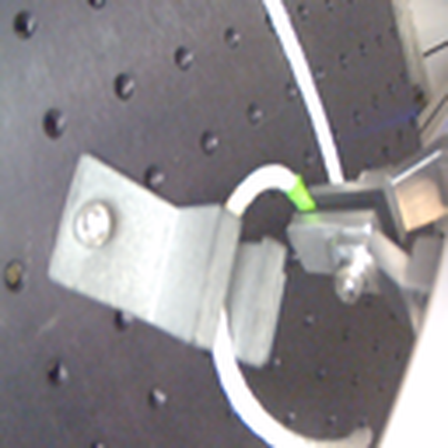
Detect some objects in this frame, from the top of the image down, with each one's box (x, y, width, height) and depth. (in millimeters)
- metal bracket: [49, 154, 238, 214], 108 mm
- silver screw: [74, 203, 38, 45], 97 mm

